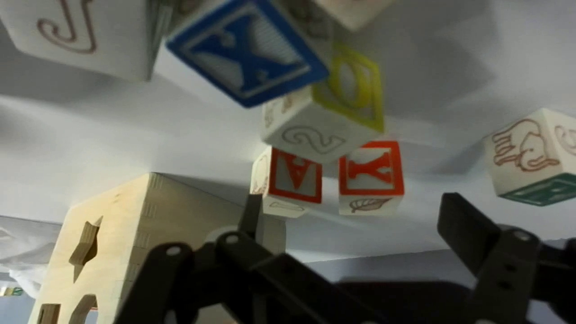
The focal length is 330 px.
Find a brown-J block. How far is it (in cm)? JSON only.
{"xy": [85, 36], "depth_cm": 7.4}
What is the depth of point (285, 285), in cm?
8.5
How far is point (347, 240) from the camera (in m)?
0.359
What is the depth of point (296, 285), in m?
0.085
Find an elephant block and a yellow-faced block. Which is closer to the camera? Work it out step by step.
Elephant block: at (524, 149), depth: about 13.9 cm
Yellow-faced block: at (323, 119), depth: about 10.0 cm
Depths: 10.0 < 13.9
Closer: yellow-faced block
